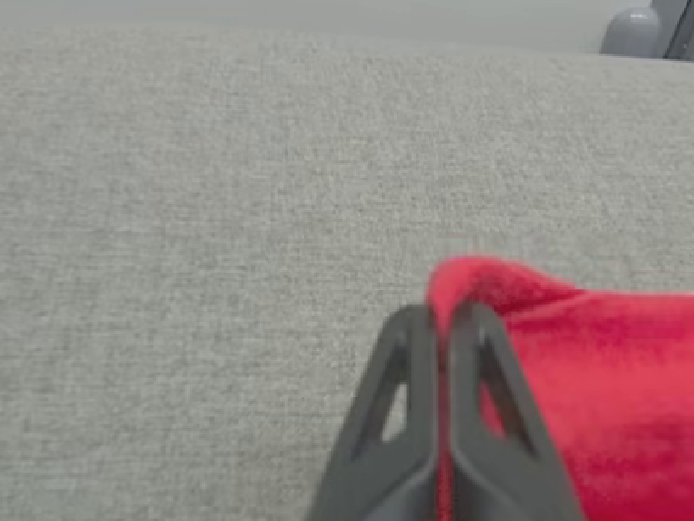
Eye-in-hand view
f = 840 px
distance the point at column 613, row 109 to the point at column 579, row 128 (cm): 2.0
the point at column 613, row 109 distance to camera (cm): 26.9
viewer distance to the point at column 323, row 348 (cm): 18.0
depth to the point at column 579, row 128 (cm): 25.7
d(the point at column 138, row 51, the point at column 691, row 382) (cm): 20.1
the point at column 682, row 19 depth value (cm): 59.5
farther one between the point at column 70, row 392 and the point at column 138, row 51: point at column 138, row 51
